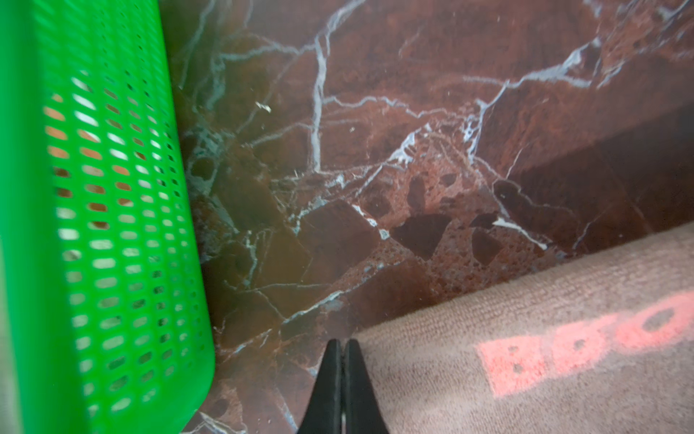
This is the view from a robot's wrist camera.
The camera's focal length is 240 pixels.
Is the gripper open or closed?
The gripper is closed.

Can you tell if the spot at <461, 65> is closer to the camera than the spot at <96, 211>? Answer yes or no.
No

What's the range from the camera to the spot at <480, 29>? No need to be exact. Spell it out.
Fourteen centimetres

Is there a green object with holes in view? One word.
Yes

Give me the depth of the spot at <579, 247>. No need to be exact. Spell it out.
Twelve centimetres

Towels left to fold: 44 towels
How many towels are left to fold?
There are 44 towels left to fold.

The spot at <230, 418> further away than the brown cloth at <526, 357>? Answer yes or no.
Yes

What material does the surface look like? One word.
Marble

